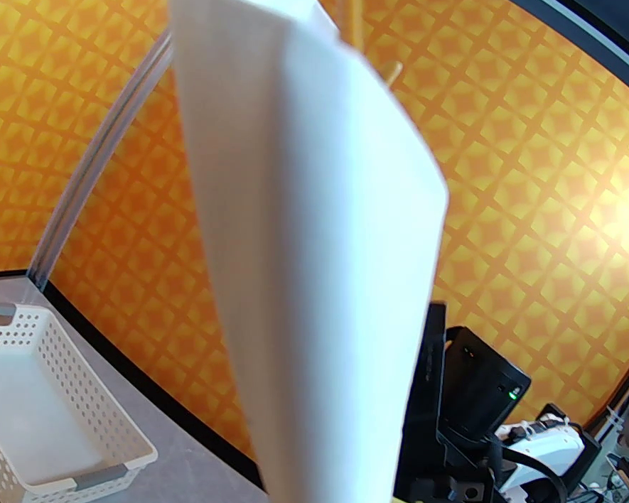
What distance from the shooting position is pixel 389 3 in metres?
0.73

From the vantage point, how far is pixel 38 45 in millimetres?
550

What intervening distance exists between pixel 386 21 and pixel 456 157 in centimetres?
26.1

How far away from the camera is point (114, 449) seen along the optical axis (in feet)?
1.76

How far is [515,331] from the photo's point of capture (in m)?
0.69

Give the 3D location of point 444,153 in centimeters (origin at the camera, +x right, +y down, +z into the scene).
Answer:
(20.1, -15.2, 71.4)

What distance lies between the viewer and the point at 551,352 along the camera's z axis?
67.8cm

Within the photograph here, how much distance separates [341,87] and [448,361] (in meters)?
0.26

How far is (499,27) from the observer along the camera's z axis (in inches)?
27.25

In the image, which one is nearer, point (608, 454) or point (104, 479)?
point (104, 479)

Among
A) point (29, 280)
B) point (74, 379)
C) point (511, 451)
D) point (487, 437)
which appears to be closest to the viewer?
point (487, 437)

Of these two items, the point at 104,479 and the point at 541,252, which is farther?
the point at 541,252

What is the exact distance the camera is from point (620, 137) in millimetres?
651

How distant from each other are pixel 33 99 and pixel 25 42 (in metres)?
0.11

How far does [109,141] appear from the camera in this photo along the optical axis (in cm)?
80.5

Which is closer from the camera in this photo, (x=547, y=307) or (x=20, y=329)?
(x=20, y=329)

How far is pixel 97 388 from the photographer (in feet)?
1.85

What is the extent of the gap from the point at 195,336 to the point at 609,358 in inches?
27.69

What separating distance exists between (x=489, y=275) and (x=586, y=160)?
0.25 metres

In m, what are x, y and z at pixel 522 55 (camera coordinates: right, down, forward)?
(0.343, -0.328, 0.685)

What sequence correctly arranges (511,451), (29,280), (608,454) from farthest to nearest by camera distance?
(29,280), (608,454), (511,451)

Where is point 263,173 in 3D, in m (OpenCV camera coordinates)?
(-0.004, -0.007, 0.041)

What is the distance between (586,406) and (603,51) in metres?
2.08
